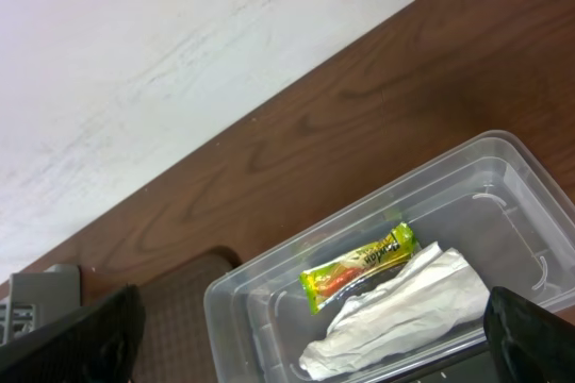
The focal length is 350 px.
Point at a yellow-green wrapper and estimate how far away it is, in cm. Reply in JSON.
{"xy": [384, 253], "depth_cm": 35.4}
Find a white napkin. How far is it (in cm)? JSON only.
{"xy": [392, 319], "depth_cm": 33.0}
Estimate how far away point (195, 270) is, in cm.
49.4
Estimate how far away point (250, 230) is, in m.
0.474
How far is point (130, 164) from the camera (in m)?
0.558
